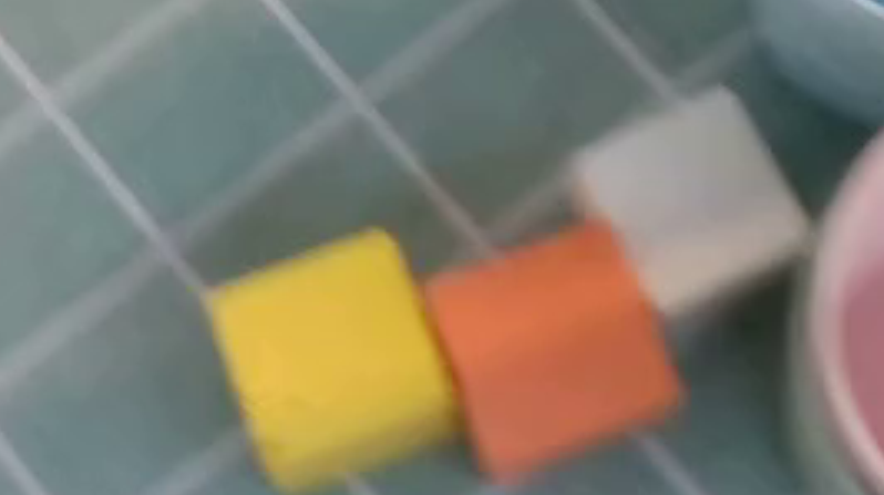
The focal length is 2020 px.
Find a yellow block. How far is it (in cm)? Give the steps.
Pixel: (324, 337)
Edges: (295, 260), (372, 462)
Apparent span = √((372 - 295)² + (462 - 260)²) = 216 px
Physical span ≈ 4.0 cm
Distance = focal length · physical span / apparent span = 2020 · 4.0 / 216 = 37.4 cm
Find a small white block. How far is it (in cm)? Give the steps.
Pixel: (686, 181)
Edges: (642, 123), (738, 294)
Apparent span = √((738 - 642)² + (294 - 123)²) = 196 px
Physical span ≈ 3.7 cm
Distance = focal length · physical span / apparent span = 2020 · 3.7 / 196 = 38.1 cm
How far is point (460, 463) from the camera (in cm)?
39.1
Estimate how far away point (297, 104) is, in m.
0.41
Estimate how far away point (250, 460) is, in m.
0.39
